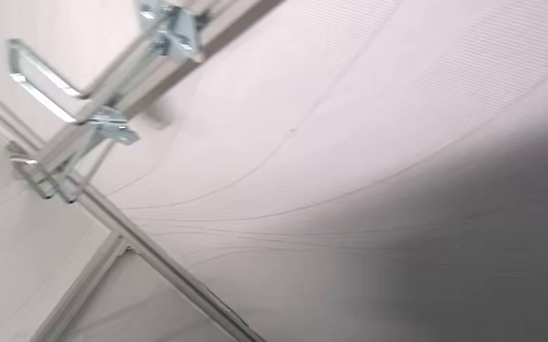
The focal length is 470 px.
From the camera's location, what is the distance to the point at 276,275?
765 mm

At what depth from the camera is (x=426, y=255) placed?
1.860 feet

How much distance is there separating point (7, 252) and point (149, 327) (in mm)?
276

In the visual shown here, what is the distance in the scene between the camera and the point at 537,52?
14.67 inches

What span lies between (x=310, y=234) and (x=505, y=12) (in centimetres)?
36.1

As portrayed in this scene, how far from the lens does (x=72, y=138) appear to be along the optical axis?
600mm

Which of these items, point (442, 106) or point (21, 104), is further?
point (21, 104)

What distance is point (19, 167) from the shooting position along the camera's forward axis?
2.457 ft

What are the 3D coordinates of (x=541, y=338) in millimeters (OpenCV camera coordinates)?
(335, 199, 567)

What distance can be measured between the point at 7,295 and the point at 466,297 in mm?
692

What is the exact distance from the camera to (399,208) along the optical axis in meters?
0.540

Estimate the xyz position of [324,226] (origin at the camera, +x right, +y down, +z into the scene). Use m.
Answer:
(0.068, 0.074, 0.625)

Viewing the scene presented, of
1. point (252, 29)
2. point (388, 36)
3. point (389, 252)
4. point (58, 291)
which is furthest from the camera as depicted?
point (58, 291)

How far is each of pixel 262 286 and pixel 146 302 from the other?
0.239 m

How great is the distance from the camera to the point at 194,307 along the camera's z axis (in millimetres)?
934

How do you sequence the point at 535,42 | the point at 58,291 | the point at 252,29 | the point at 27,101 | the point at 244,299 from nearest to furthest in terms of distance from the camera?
the point at 535,42, the point at 252,29, the point at 27,101, the point at 58,291, the point at 244,299

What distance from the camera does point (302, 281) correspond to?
2.432 ft

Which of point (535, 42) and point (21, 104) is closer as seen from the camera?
point (535, 42)

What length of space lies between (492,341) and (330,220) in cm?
27.3

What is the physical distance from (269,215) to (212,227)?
0.440 ft

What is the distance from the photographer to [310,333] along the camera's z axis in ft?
2.771

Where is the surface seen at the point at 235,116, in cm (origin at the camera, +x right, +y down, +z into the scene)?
(-4.6, -5.5, 57.0)
